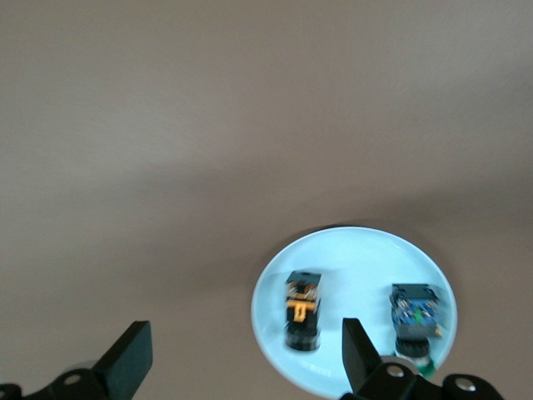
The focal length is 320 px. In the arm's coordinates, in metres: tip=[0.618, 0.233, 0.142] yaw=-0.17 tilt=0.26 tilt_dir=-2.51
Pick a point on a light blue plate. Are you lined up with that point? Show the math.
Light blue plate: pixel (360, 262)
Where the gripper would land: (286, 228)
Error right in the image ≈ 0.068 m
Error up in the image ≈ -0.030 m
Image right, in the arm's axes = (cos(yaw), sin(yaw)) = (cos(-0.17), sin(-0.17)) = (0.986, -0.169)
Image up, in the arm's axes = (-sin(yaw), cos(yaw)) = (0.169, 0.986)
Move = error right × image right + error up × image up = 0.068 × (0.986, -0.169) + (-0.030) × (0.169, 0.986) = (0.062, -0.041) m
Target = tip + move = (0.618, 0.233) + (0.062, -0.041) = (0.680, 0.192) m
Length of the move = √(0.062² + (-0.041)²) = 0.074 m
Lined up (within 0.02 m)? 0.074 ≥ 0.02, so no
